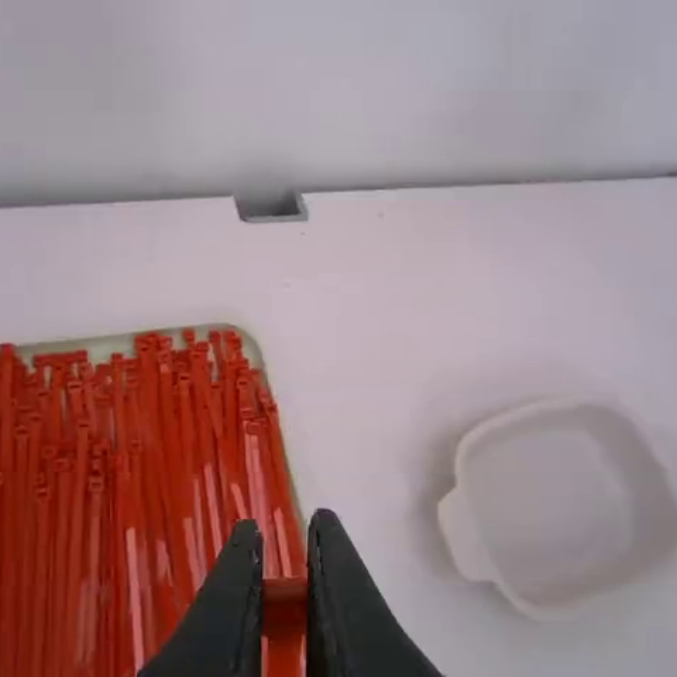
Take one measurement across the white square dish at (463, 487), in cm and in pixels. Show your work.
Real span ≈ 14.6 cm
Edge pixels: (515, 410), (595, 594)
Apparent span = √((595 − 515)² + (594 − 410)²) = 201 px
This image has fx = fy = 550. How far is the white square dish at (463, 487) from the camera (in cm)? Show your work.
Depth = focal length × real span / apparent span = 550 × 14.6 / 201 = 40.0 cm
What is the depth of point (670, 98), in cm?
56.6
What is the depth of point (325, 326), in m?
0.47
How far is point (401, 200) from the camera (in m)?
0.55
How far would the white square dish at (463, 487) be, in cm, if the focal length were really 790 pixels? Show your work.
Depth = focal length × real span / apparent span = 790 × 14.6 / 201 = 57.4 cm
